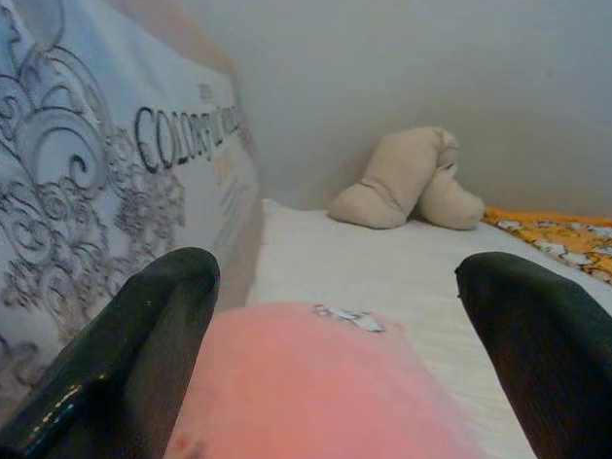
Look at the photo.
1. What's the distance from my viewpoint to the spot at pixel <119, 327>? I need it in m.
~0.064m
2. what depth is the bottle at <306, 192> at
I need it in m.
no bottle in view
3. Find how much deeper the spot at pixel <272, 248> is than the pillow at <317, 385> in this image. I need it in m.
~0.658m
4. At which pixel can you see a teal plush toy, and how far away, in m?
no teal plush toy in this image
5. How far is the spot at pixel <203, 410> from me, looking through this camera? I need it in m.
~0.245m
